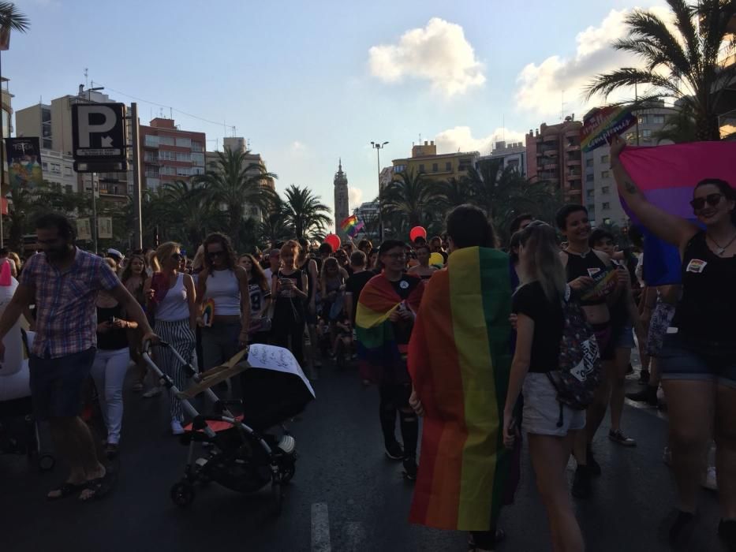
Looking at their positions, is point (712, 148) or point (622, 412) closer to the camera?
point (712, 148)

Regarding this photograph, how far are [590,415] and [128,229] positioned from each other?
54.6 metres

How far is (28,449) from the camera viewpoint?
18.1ft

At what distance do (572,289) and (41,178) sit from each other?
4401 centimetres

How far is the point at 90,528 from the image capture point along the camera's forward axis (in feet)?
14.0

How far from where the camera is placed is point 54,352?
15.4 ft

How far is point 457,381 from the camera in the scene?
11.3 feet

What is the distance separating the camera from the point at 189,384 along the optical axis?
24.7 feet

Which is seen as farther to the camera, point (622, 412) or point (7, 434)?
point (622, 412)

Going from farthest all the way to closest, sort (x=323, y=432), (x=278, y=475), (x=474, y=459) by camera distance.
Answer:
1. (x=323, y=432)
2. (x=278, y=475)
3. (x=474, y=459)

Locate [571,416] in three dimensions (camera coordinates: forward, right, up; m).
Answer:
(3.19, 0.98, -0.68)

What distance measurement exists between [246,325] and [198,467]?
2200 mm

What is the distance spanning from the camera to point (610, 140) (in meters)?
4.45

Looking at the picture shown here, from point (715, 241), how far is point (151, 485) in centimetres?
423

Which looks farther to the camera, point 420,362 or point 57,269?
point 57,269

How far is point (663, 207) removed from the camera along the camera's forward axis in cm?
522

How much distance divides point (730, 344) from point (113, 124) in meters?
15.2

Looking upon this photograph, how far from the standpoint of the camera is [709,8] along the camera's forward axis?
15125 millimetres

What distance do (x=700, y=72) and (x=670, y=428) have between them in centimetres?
1486

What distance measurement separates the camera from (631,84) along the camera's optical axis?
16562mm

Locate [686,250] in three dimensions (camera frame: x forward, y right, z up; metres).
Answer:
(3.69, 1.77, 0.14)

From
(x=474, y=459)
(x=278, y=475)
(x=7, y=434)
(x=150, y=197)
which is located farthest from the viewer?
(x=150, y=197)

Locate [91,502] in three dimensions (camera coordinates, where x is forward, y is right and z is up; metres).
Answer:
(4.73, -1.97, -1.62)
